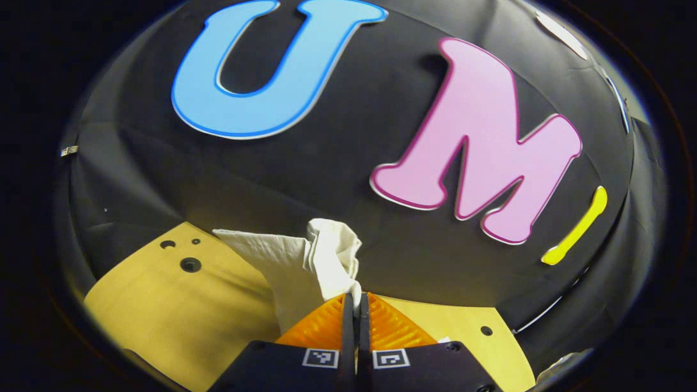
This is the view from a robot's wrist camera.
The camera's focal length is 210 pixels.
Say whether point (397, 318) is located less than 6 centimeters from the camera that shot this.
no
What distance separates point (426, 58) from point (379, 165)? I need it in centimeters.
about 18.3 centimeters
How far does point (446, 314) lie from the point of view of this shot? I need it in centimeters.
about 43.7 centimeters
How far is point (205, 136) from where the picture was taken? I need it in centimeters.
about 27.9 centimeters
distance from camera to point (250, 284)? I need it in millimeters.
about 383 millimeters
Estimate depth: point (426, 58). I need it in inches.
about 7.6 inches
